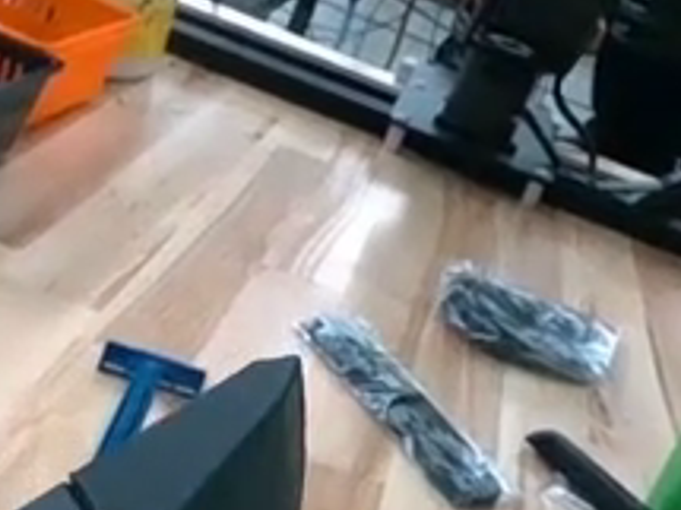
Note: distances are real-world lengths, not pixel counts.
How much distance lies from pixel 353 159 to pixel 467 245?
0.117 m

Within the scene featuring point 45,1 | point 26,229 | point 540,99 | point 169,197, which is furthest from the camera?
point 540,99

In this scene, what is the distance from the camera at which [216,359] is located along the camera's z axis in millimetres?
435

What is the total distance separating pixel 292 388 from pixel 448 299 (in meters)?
0.446

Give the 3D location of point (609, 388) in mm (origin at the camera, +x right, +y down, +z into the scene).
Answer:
(141, 69, 526)

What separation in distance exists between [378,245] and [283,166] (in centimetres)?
9.8

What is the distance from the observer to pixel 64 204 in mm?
512

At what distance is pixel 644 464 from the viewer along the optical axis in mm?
467

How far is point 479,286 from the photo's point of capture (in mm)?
557

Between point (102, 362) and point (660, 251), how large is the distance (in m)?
0.485

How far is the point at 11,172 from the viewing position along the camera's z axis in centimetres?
52.0

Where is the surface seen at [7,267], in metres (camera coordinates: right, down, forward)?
(-0.137, 0.005, 0.444)

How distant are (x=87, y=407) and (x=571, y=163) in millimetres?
498

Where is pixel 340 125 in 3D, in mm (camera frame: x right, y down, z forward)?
(2, -96, 763)

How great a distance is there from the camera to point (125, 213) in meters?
0.522

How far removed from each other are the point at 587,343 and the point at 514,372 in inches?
2.35

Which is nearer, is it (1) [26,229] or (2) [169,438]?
(2) [169,438]

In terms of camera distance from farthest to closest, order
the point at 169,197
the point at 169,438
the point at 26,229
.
1. the point at 169,197
2. the point at 26,229
3. the point at 169,438

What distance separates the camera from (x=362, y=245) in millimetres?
582

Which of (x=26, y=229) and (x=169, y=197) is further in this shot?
(x=169, y=197)

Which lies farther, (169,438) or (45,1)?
(45,1)

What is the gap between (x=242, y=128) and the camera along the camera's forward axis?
68.5cm

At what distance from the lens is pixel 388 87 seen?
0.815 meters
